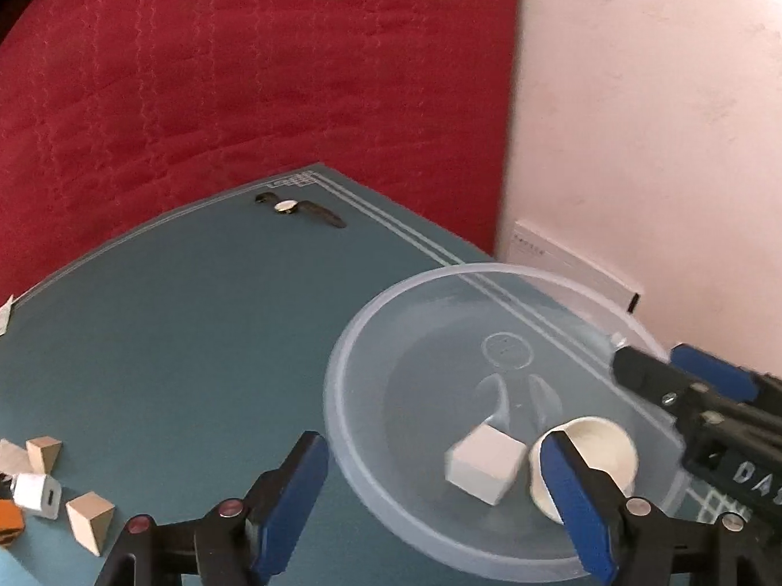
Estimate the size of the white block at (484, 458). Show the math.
True size ≈ 3.5 cm
Edges: (466, 492), (499, 431)
Size in the image = sqrt((499 - 466)^2 + (492 - 431)^2) = 69 px
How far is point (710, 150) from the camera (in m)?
0.44
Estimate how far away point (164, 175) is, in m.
0.39
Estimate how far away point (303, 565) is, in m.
0.14
